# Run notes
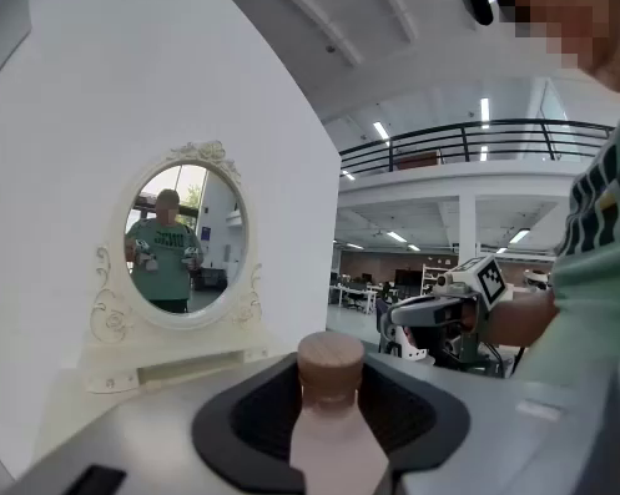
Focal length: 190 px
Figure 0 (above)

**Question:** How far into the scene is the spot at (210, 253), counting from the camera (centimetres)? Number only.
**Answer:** 73.6

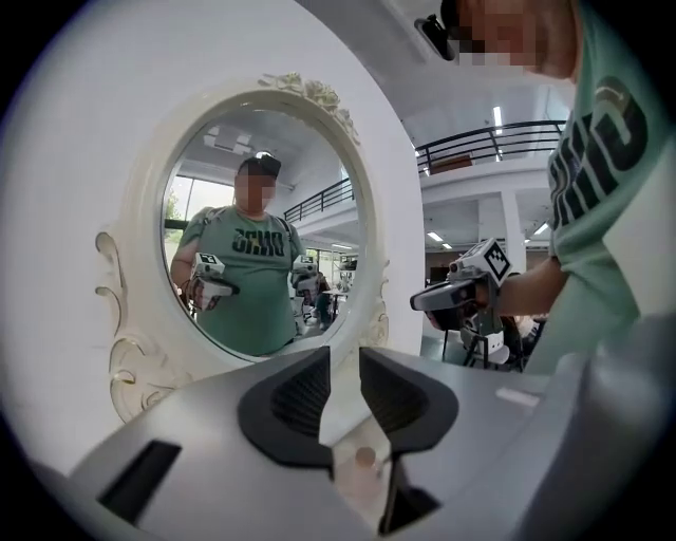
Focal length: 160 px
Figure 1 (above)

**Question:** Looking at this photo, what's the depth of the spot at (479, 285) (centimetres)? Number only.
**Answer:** 21.5

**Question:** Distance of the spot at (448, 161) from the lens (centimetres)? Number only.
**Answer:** 234.8

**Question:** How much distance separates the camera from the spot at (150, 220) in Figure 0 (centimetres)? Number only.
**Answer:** 56.4

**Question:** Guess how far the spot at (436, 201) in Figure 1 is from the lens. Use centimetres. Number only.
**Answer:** 240.3

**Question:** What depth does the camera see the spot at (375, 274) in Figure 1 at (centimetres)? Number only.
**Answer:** 45.4

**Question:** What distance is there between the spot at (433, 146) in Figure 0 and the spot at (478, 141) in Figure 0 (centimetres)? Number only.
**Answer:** 78.4

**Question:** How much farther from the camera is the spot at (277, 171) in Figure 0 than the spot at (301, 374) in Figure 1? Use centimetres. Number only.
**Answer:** 84.8

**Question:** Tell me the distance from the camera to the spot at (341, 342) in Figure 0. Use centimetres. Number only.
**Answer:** 9.1

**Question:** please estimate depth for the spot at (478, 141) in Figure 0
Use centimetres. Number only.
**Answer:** 222.2

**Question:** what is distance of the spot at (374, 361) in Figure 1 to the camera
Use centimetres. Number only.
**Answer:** 8.1

